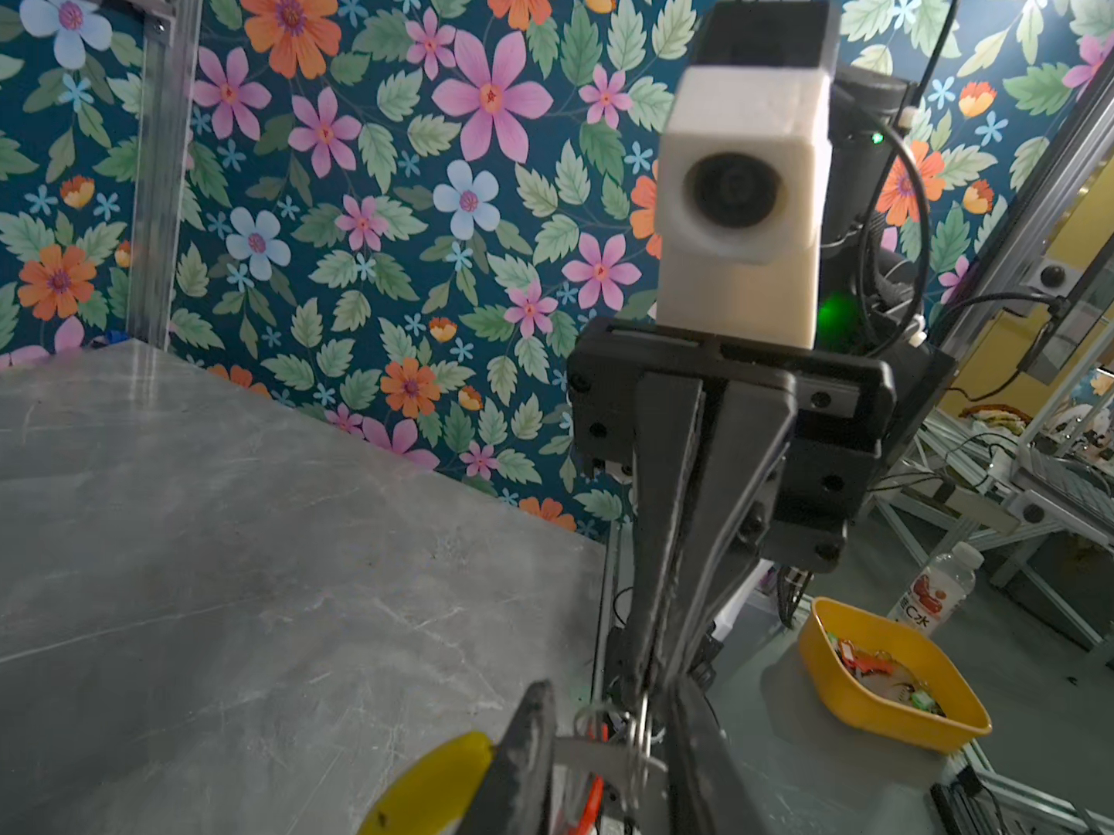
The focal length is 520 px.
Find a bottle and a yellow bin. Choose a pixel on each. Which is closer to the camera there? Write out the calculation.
Bottle: pixel (940, 589), depth ~ 82.6 cm
Yellow bin: pixel (868, 711), depth ~ 64.4 cm
Depths: 64.4 < 82.6
Closer: yellow bin
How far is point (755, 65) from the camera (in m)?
0.105
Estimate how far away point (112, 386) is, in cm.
61.6
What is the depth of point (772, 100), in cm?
10.1
